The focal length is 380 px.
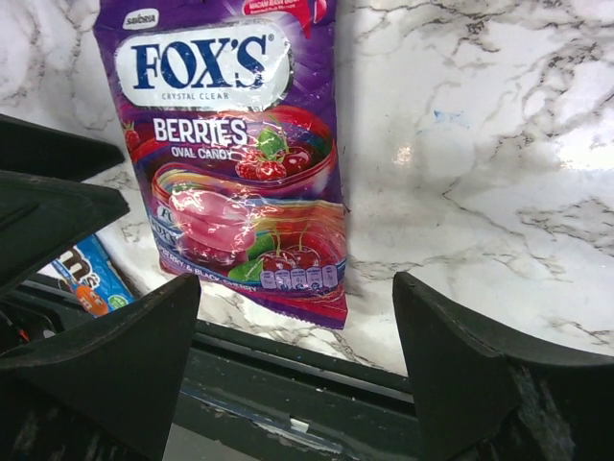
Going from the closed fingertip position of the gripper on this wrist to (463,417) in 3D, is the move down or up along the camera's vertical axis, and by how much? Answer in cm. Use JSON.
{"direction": "down", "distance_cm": 2.1}

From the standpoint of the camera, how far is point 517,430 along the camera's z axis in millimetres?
63

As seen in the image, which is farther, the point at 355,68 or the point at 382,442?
the point at 382,442

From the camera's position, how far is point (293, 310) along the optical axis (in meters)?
0.21

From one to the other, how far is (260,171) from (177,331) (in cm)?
8.1

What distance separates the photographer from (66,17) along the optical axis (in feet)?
0.70

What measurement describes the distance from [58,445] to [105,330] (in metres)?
0.03

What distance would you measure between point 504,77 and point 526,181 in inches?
1.66

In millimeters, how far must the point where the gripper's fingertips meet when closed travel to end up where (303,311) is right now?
68

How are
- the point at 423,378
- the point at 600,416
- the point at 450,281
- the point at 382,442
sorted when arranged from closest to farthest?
the point at 600,416
the point at 423,378
the point at 450,281
the point at 382,442

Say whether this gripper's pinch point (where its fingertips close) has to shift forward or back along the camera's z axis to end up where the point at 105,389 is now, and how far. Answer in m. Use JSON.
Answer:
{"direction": "back", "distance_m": 0.068}

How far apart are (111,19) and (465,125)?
17.5 cm

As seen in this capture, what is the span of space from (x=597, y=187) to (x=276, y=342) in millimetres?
209

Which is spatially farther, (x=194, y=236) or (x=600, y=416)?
(x=194, y=236)

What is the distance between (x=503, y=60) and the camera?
13.7 centimetres

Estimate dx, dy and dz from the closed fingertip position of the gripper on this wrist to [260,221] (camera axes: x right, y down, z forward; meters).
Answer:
(-0.018, -0.025, 0.038)

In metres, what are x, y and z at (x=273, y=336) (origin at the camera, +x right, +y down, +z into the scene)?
(-0.025, 0.073, 0.265)

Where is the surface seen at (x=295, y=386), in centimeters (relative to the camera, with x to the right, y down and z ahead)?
(-1.1, 11.7, 28.5)

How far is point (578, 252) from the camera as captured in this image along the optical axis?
156mm

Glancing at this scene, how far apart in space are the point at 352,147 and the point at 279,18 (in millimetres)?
62

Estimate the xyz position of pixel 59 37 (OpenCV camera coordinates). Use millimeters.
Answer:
(-150, -116, 222)

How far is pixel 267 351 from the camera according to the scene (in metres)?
0.28

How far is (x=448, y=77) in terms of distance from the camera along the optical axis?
0.15 meters

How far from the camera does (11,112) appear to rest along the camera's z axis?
27.4cm

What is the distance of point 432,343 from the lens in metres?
0.10

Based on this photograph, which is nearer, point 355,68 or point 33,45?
point 355,68

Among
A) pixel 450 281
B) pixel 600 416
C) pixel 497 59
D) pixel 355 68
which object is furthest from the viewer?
pixel 450 281
